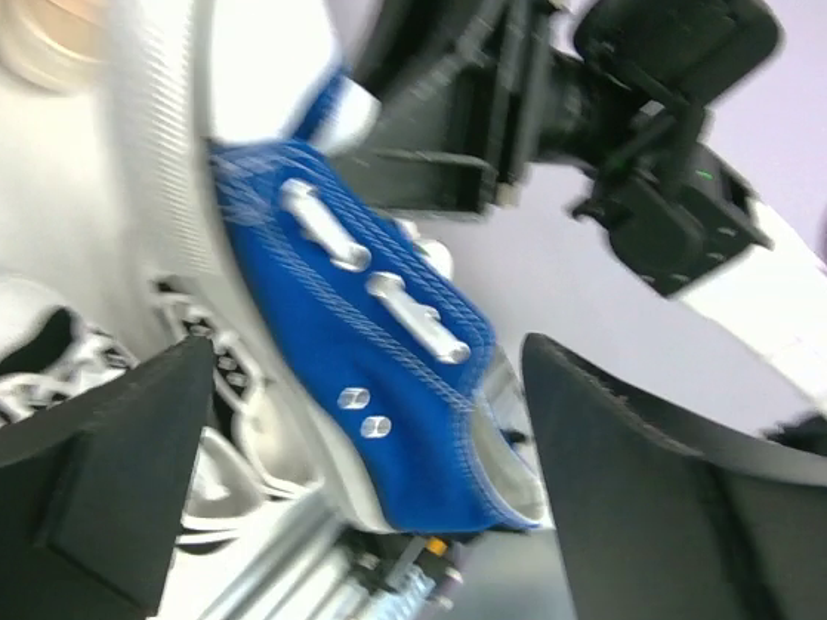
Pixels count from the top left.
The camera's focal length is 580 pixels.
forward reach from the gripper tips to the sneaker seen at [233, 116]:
3.3 centimeters
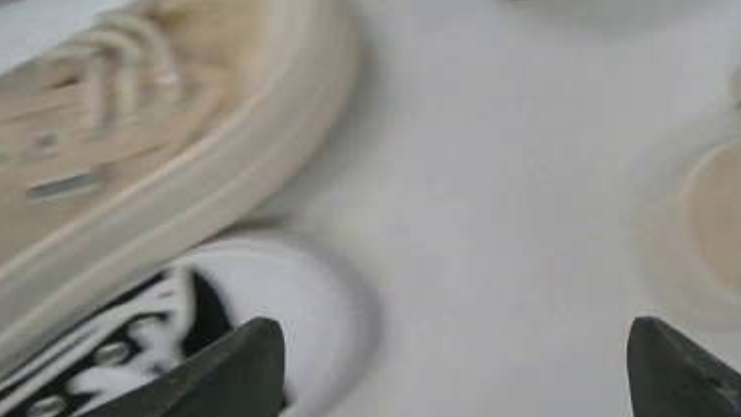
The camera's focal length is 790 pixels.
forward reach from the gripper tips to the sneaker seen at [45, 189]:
10.9 centimeters
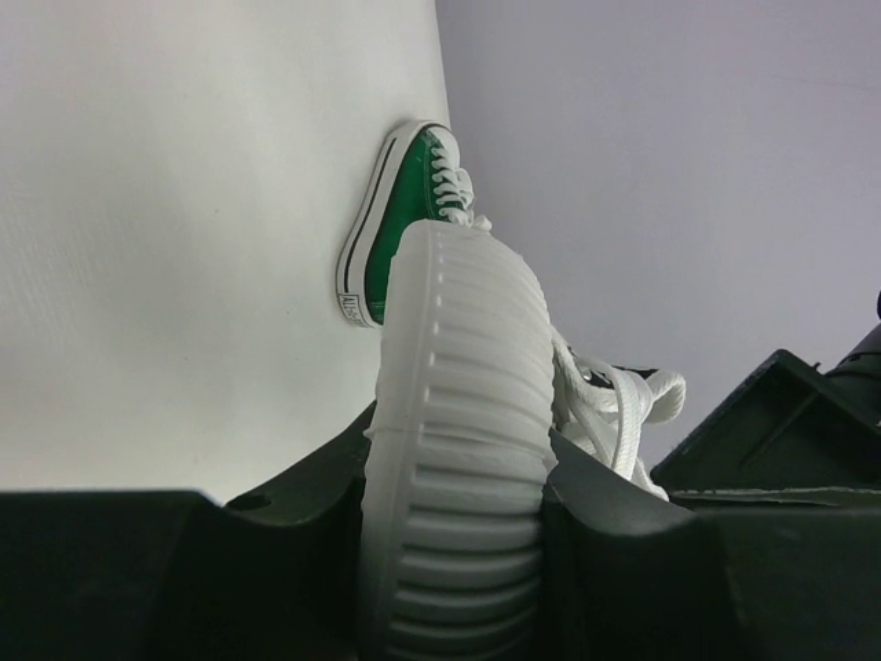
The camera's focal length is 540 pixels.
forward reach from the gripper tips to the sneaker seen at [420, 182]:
32.1 centimeters
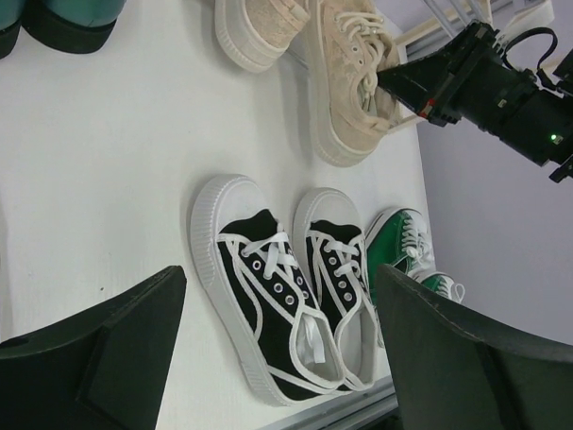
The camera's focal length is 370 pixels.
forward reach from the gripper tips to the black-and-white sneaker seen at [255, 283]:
10.0 centimeters
